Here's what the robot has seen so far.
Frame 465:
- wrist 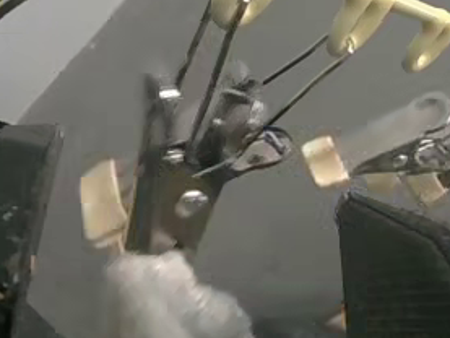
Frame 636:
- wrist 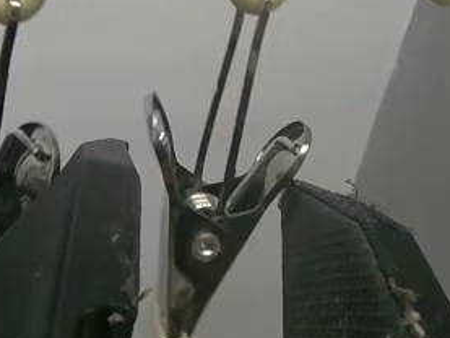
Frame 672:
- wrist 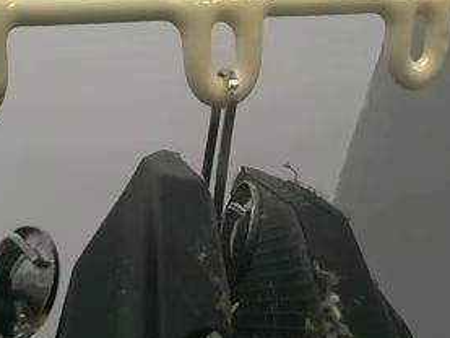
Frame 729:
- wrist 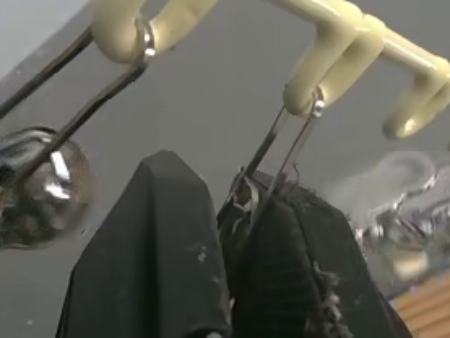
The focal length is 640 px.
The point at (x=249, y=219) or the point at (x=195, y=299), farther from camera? The point at (x=249, y=219), it's more distant.
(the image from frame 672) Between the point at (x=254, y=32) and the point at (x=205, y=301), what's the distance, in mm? The distance is about 80 mm.
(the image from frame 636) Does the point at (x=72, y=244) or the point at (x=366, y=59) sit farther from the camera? The point at (x=366, y=59) is the farther one.
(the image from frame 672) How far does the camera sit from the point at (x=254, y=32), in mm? It's roughly 133 mm from the lens.
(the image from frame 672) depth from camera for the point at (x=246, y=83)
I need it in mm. Around 137 mm.
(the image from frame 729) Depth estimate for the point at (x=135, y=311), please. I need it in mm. About 65 mm.
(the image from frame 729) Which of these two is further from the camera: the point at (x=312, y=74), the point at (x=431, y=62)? That's the point at (x=431, y=62).
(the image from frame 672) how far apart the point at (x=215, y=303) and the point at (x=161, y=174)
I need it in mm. They're about 21 mm apart.
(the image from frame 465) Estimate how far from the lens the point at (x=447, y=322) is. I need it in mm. 78 mm from the camera.
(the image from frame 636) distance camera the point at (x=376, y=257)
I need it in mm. I'd say 78 mm.
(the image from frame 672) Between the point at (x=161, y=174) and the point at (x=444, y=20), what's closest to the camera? Closer: the point at (x=161, y=174)
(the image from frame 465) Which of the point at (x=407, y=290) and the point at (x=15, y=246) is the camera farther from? The point at (x=407, y=290) sits farther back.
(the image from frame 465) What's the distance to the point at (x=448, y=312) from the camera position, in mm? Close to 78 mm.
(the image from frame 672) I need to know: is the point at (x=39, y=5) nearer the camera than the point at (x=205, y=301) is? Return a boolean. false
